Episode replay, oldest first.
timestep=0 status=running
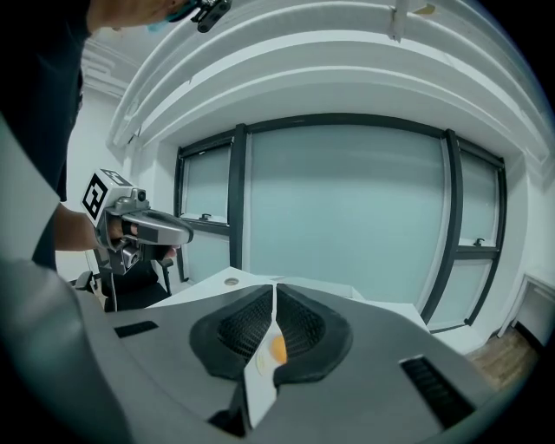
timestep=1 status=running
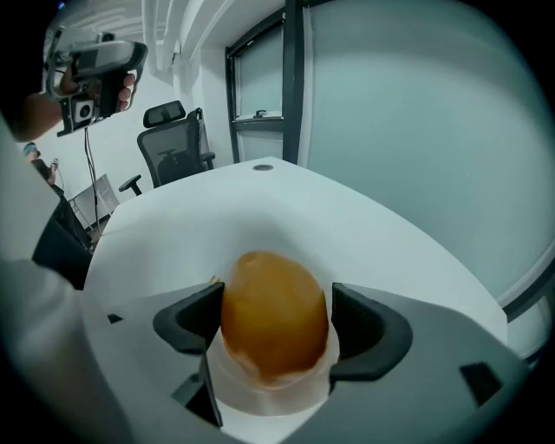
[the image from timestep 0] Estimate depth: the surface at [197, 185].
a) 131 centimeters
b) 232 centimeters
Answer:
a) 131 centimeters
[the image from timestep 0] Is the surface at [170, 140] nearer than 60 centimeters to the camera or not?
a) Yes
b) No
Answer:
b) No
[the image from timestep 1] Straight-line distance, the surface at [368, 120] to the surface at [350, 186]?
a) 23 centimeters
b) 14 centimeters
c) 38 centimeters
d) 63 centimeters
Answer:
c) 38 centimeters
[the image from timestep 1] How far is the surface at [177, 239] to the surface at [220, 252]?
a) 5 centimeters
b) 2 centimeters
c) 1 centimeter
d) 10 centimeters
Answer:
d) 10 centimeters
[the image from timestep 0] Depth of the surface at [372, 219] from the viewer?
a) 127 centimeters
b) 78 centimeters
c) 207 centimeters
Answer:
b) 78 centimeters
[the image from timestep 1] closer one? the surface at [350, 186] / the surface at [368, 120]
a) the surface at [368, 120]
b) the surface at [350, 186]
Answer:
a) the surface at [368, 120]
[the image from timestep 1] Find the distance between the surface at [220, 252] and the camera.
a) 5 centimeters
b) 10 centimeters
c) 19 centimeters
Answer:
c) 19 centimeters
